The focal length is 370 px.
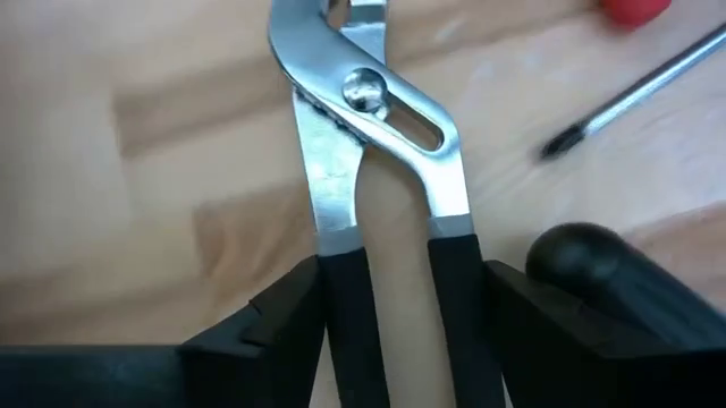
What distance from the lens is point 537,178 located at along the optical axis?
0.365 feet

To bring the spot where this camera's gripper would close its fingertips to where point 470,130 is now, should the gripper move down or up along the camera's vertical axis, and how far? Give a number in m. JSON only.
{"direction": "up", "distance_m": 0.043}

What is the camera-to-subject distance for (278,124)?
11.7 cm

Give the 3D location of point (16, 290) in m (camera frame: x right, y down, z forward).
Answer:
(-0.112, 0.026, 0.116)

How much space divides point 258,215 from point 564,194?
0.308 ft

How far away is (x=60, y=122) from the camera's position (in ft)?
0.396

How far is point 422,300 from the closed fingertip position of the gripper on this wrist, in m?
0.011

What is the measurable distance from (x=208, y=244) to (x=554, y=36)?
0.127 meters

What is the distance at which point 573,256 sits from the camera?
3.35 inches

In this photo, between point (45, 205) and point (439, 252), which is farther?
point (45, 205)

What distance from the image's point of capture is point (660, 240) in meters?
0.108

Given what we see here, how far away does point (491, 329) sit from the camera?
0.295 feet

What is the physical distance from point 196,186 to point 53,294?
0.186ft

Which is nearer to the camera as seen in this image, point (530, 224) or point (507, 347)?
point (507, 347)

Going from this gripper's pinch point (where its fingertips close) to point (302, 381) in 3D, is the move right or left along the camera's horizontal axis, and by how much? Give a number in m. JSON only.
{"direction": "left", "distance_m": 0.023}

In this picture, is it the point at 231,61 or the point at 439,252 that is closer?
the point at 439,252

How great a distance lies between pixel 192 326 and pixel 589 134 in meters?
0.135

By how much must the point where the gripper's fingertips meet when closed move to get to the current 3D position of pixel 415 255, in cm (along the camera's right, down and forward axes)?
(0.5, -0.5, 0.3)

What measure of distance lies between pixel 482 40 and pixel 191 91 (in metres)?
0.096

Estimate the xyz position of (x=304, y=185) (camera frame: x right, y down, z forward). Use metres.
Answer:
(-0.019, -0.007, 0.115)

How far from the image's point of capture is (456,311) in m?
0.094

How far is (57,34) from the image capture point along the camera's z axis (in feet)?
0.406

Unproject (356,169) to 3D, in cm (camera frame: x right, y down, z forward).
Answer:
(-0.3, -1.1, 10.8)

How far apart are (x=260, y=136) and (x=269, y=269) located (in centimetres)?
4.2

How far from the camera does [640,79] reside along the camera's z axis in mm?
112
